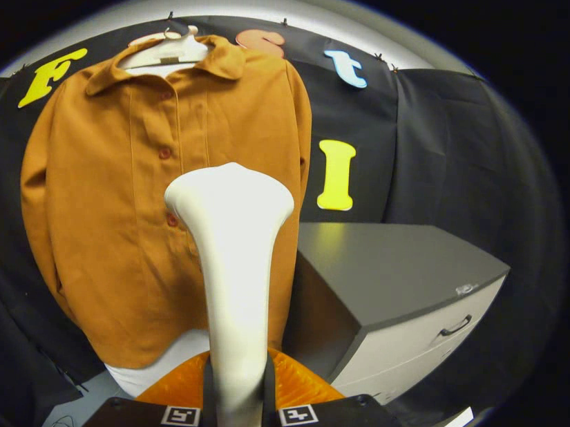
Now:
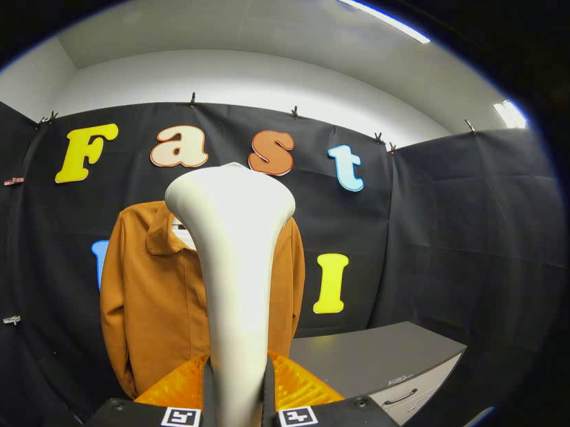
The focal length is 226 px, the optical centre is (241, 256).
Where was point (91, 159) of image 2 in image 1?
[56, 78]
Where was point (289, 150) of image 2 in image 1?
[279, 44]
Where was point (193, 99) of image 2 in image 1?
[171, 15]
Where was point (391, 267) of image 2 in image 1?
[403, 174]
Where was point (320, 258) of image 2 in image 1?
[324, 143]
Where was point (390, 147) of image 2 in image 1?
[391, 67]
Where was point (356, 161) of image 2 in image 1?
[357, 65]
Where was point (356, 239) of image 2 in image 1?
[362, 134]
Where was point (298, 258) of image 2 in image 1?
[300, 95]
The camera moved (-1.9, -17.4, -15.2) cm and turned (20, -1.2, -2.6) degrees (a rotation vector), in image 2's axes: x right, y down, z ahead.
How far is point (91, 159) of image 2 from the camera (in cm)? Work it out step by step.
Match in image 1: (56, 78)
Lens distortion: too large to triangulate
Estimated depth ≈ 68.7 cm
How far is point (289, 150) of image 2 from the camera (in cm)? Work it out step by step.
Match in image 1: (279, 44)
Lens distortion: too large to triangulate
Estimated depth ≈ 87.1 cm
